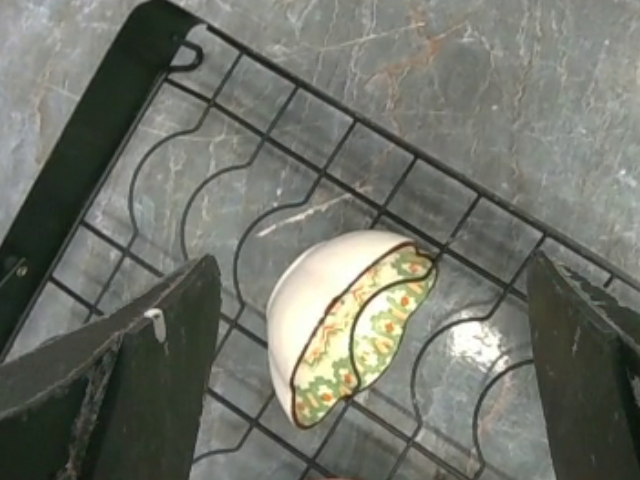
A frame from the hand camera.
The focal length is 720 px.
How far back from the lens is the spot at pixel (186, 380) in inches? Just the number.
5.1
What's the as-the-crow-flies distance from the spot at pixel (103, 417) to the small floral bowl at (343, 327) in inches? Just the number.
11.1
Let me know the depth of the small floral bowl at (343, 327). Use inches. Just the number.
14.6
Tell me if the spot at pixel (97, 125) is beyond 23 in from the camera.
No.
Estimate how far from the lens the spot at pixel (216, 62) is. Use inches. Just the number.
15.5
Which is at less depth: the spot at pixel (103, 417) or the spot at pixel (367, 114)?
spot at pixel (103, 417)
